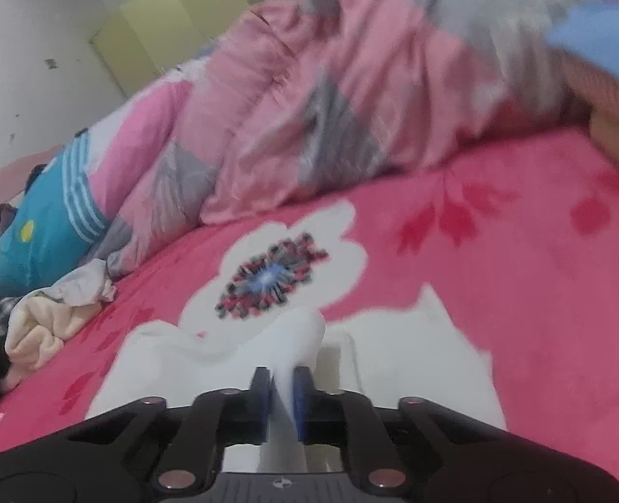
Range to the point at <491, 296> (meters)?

0.222

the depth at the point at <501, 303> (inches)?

8.4

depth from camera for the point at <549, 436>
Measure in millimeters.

125

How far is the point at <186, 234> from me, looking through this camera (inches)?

26.3

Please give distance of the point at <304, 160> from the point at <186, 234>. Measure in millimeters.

304

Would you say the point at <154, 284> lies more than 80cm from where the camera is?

No.

